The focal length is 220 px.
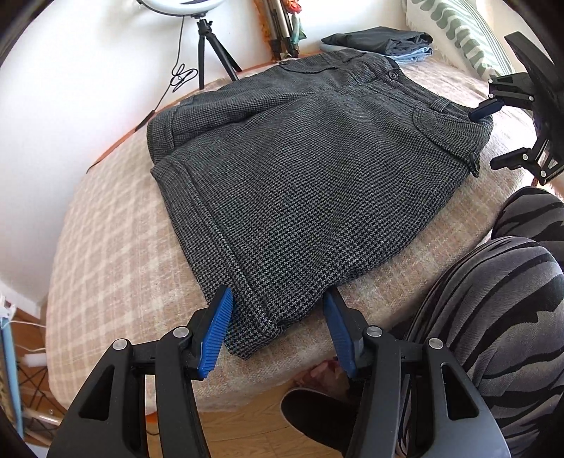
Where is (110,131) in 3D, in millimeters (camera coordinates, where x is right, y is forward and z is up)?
(-485, 435, 297)

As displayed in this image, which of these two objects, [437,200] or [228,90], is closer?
[437,200]

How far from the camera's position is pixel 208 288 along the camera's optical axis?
0.127m

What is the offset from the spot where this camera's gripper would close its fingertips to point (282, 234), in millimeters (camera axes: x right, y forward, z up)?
(3, 4, 34)

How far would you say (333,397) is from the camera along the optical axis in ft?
1.115

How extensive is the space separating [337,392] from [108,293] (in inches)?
17.16

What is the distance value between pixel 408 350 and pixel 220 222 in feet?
0.463

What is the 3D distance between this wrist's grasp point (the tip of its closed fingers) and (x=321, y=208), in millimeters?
59

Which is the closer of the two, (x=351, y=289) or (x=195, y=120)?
(x=351, y=289)

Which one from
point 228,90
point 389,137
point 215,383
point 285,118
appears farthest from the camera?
point 228,90

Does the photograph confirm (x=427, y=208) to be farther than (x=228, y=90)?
No

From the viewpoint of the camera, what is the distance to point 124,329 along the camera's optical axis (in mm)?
136

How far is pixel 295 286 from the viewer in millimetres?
112

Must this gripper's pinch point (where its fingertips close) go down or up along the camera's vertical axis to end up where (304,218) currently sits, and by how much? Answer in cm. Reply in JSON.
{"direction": "up", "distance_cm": 4.4}

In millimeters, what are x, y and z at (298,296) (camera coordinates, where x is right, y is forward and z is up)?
(11, 108, -32)

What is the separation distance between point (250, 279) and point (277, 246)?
2.6cm

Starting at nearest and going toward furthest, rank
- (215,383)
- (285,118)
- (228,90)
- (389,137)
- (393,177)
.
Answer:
(215,383) < (393,177) < (389,137) < (285,118) < (228,90)

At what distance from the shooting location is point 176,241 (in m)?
0.173

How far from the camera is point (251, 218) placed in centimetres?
15.0

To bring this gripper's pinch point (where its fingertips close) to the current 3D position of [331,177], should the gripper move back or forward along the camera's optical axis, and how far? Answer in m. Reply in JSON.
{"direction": "forward", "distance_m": 0.022}

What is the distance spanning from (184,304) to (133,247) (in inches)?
3.90

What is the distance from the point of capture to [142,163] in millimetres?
284

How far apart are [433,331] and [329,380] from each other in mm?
363

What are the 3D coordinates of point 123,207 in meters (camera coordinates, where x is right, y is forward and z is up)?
(-0.203, 0.231, 0.035)

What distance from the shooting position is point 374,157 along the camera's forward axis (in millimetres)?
152

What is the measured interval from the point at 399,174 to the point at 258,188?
0.110 m

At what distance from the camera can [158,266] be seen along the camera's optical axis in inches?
6.42
